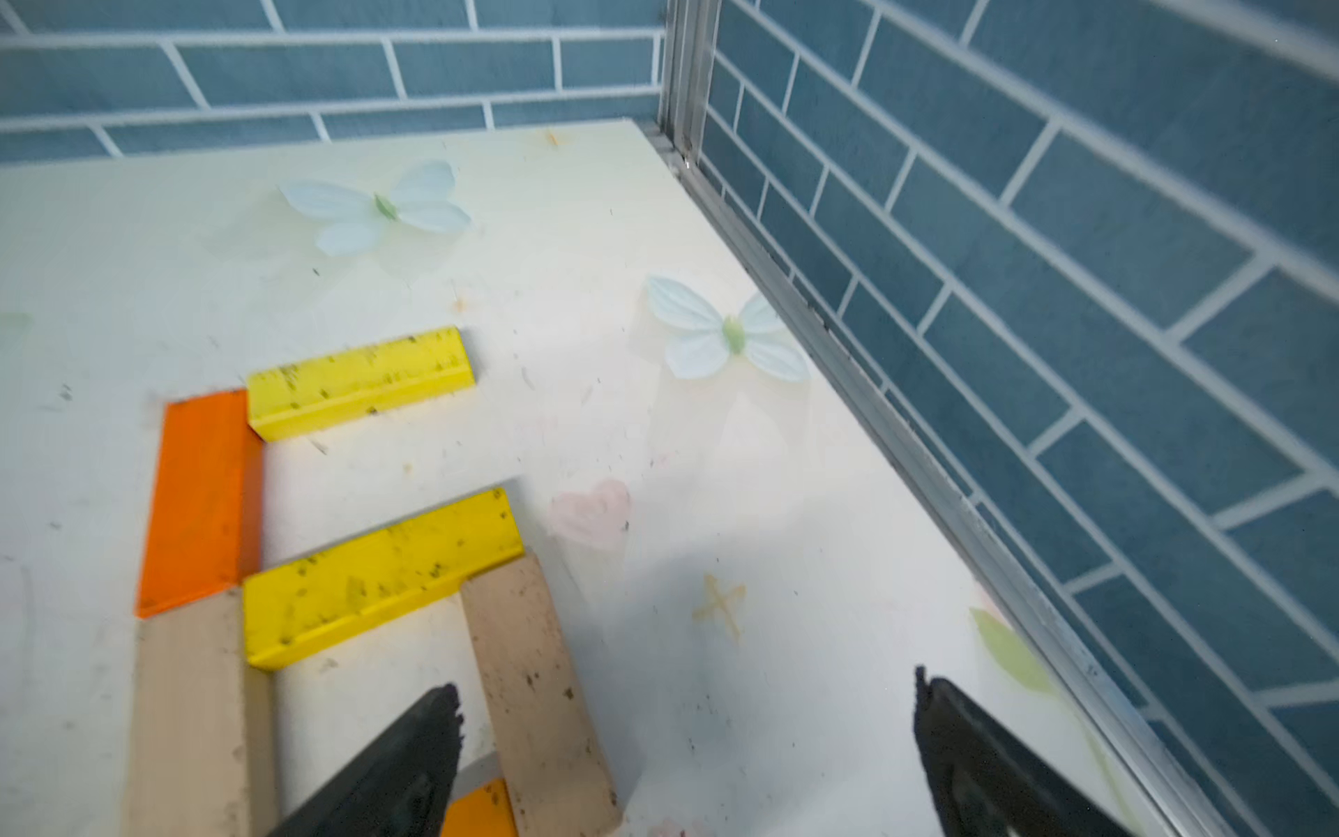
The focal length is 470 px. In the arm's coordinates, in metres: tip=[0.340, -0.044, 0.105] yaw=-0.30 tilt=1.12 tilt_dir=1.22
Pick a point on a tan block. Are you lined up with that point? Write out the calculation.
Tan block: pixel (536, 689)
Spot straight below the gripper: (653, 754)
Error right in the picture ≈ -0.041 m
Error up in the picture ≈ 0.015 m
Picture right, in the arm's axes = (cos(yaw), sin(yaw)) = (cos(-0.30), sin(-0.30)) = (0.955, -0.296)
Picture up, in the arm's axes = (-sin(yaw), cos(yaw)) = (0.296, 0.955)
Move = error right * picture right + error up * picture up = -0.041 * (0.955, -0.296) + 0.015 * (0.296, 0.955) = (-0.035, 0.026) m
Goal = tip + move = (0.340, -0.044) + (-0.035, 0.026) = (0.305, -0.018) m
Distance to move = sqrt((-0.035)^2 + 0.026^2) = 0.044 m
Lined up (within 0.02 m)? 0.044 >= 0.02, so no
